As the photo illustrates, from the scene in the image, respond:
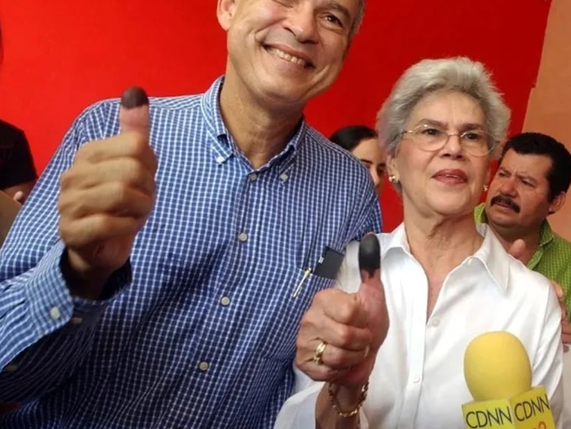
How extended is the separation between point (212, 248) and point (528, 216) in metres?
1.58

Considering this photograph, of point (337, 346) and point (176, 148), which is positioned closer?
point (337, 346)

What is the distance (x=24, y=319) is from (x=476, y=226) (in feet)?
2.91

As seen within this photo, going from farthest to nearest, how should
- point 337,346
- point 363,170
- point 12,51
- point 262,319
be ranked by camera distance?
1. point 12,51
2. point 363,170
3. point 262,319
4. point 337,346

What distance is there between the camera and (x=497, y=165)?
2.80 m

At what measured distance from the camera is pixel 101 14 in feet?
7.69

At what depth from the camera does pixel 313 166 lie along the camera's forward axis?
1.25m

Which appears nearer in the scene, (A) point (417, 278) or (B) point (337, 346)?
(B) point (337, 346)

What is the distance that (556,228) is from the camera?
3271 mm

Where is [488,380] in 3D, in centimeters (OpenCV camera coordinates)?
(26, 21, 91)

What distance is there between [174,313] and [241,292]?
0.11 meters

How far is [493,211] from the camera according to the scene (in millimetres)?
2410

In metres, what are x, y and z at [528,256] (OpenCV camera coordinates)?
(0.80, 0.14, 2.36)

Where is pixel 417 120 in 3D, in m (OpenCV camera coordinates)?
(0.26, -0.18, 1.38)

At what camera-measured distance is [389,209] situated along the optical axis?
296 cm

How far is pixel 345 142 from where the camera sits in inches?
103

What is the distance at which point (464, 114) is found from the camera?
1.35 m

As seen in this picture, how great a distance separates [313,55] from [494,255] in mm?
505

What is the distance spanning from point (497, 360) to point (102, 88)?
71.6 inches

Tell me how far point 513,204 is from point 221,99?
1501mm

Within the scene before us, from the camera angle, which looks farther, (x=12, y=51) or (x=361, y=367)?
(x=12, y=51)

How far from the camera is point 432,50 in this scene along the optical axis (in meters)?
3.03

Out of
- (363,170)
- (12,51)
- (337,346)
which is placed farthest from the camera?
(12,51)
